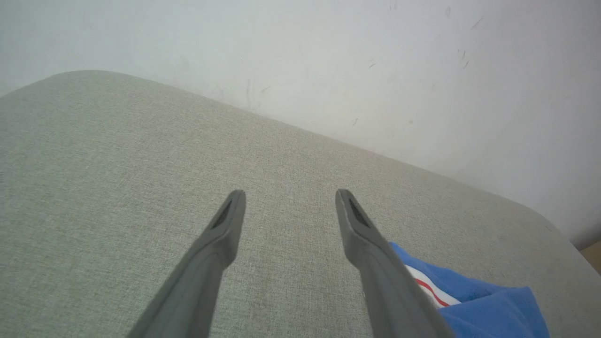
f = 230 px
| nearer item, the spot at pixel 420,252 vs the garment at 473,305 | The garment at 473,305 |
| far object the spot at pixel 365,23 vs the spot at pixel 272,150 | The spot at pixel 365,23 |
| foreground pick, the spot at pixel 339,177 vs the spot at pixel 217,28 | The spot at pixel 339,177 |
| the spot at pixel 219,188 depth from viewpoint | 24.9 centimetres |
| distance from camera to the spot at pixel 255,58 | 49.7 centimetres |
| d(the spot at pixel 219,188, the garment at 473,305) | 27.2 centimetres |
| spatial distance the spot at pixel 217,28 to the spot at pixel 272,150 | 31.1 centimetres |
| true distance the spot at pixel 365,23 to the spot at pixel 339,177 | 31.7 centimetres |
